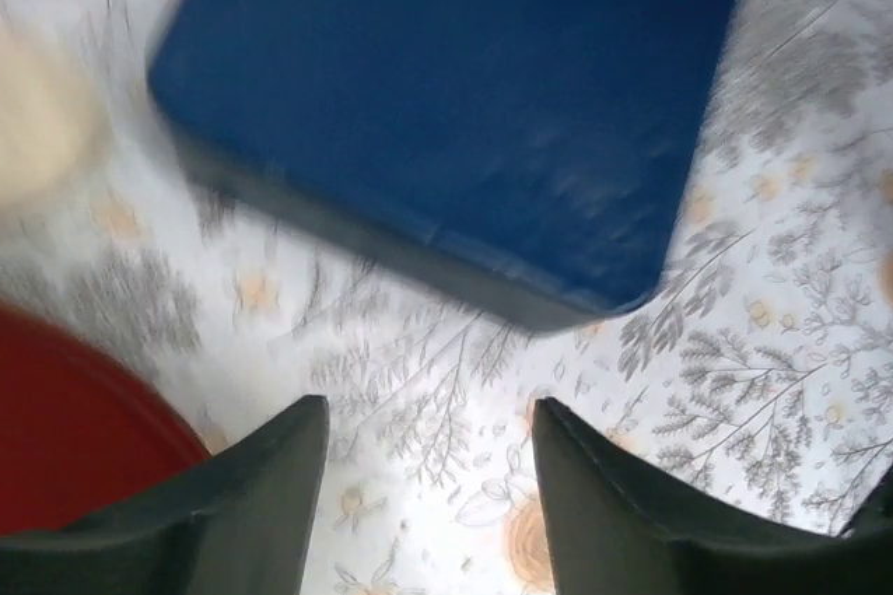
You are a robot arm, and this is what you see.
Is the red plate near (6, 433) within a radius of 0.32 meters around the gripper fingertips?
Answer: Yes.
